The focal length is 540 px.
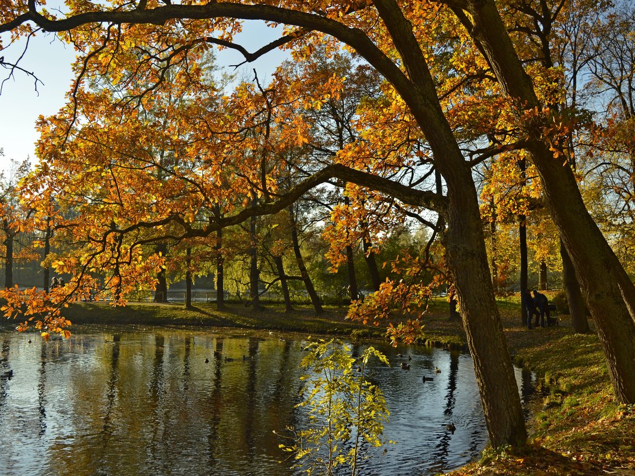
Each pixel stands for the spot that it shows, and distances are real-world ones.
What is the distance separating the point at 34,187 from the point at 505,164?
1018cm

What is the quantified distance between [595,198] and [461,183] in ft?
80.4

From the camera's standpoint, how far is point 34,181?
25.1 ft

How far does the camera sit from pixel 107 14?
20.4 feet

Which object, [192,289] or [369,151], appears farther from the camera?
[192,289]

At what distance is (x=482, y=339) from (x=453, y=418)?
7052 millimetres

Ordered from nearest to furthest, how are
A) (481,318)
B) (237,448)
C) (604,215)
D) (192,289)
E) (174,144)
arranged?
(481,318)
(174,144)
(237,448)
(604,215)
(192,289)

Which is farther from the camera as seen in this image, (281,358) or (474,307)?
(281,358)

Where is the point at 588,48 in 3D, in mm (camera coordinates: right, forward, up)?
(12289, 24044, 8608)

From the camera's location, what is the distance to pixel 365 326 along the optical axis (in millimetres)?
27923

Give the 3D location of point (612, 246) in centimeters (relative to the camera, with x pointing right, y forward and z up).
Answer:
(1763, 3166, -48)

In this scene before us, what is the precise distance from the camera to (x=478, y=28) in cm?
842

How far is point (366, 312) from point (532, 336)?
15199mm

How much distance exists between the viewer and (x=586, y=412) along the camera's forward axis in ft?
32.5

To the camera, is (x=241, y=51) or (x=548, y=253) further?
(x=548, y=253)

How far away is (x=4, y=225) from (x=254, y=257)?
18055mm

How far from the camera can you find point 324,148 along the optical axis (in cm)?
3017

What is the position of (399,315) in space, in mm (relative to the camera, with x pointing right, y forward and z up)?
(4686, 30579, -4444)

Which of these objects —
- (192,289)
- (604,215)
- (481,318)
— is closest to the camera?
(481,318)

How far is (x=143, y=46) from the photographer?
892 centimetres

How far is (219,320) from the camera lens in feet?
107

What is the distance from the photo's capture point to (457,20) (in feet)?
41.6

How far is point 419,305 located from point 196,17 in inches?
231
